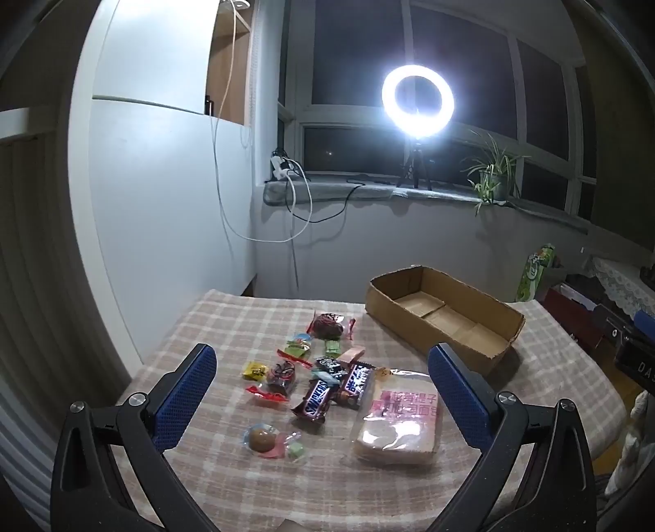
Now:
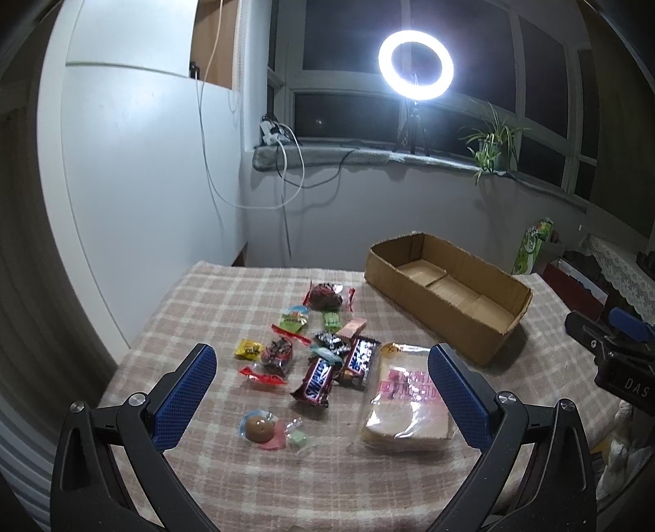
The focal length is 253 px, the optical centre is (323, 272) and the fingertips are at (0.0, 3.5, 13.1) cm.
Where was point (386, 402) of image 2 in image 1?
[377, 419]
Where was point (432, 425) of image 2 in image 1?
[419, 439]
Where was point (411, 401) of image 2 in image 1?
[400, 418]
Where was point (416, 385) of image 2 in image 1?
[405, 404]
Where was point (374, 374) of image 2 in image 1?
[368, 395]
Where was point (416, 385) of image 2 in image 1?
[404, 404]
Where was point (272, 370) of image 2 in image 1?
[276, 389]
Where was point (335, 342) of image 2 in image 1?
[334, 366]
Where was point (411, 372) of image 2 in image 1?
[401, 393]
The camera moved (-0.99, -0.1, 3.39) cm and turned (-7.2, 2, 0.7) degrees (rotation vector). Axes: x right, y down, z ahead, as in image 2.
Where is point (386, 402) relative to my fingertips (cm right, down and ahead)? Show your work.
Same point in image 1: (377, 419)
Lens distortion: too large to triangulate
Estimated depth: about 20.8 cm
Right of the camera: about 5.9 cm
Down from the camera: about 12.2 cm
From the fingertips = (right, down, depth) - fingertips = (5.9, 12.2, 20.8) - (0.0, 3.5, 13.1) = (5.9, 8.7, 7.7) cm
Would closing now pinch that exact spot? no
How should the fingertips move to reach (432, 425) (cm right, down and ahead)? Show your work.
Same point in image 1: (419, 439)
Lens distortion: too large to triangulate
Estimated depth: about 18.0 cm
Right of the camera: about 9.7 cm
Down from the camera: about 13.7 cm
From the fingertips = (right, down, depth) - fingertips = (9.7, 13.7, 18.0) - (0.0, 3.5, 13.1) = (9.7, 10.2, 4.9) cm
Would closing now pinch that exact spot? no
